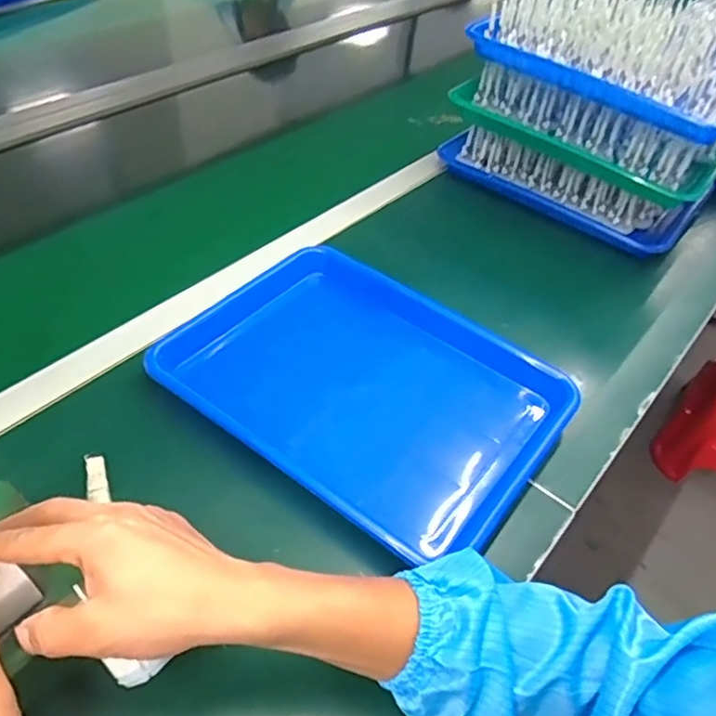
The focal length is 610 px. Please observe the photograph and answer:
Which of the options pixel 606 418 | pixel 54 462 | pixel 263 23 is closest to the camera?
pixel 54 462

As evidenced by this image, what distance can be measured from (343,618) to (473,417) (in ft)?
0.885

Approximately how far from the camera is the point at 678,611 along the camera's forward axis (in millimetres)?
1299

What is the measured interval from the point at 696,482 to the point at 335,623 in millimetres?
1360

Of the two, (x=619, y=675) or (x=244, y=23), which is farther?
(x=244, y=23)

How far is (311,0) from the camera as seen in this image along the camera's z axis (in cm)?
212.4

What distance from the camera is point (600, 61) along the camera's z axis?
704 millimetres

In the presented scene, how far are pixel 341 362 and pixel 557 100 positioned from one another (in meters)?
0.460

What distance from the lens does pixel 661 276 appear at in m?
0.773

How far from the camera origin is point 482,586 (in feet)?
1.125

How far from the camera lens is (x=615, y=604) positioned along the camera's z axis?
1.158ft

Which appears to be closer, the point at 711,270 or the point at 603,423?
the point at 603,423

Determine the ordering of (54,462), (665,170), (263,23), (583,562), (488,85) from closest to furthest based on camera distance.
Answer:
(54,462), (665,170), (488,85), (583,562), (263,23)

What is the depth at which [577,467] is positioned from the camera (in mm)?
595

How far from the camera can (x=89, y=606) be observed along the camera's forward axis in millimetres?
306

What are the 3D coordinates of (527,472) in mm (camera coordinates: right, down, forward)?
(146, 99, 519)

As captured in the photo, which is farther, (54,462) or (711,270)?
(711,270)

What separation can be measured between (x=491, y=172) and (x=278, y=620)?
696 mm

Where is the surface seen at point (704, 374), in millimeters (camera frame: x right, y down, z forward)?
(780, 39, 1360)

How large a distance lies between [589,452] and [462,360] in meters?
0.152

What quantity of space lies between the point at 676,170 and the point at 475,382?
1.244ft

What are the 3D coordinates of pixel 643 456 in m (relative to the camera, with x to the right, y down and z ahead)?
(0.707, 0.245, 1.487)

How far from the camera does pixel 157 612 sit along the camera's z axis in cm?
30.4
